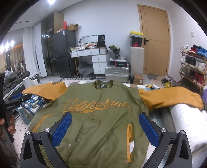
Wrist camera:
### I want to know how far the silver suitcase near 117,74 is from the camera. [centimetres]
around 152.7 centimetres

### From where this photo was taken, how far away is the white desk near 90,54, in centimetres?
around 166.8 centimetres

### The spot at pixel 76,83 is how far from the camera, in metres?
around 0.658 metres

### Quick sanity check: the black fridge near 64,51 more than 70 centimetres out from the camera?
yes

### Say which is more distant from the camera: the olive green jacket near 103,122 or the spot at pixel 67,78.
the spot at pixel 67,78

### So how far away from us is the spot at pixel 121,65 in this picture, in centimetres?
around 145.3 centimetres

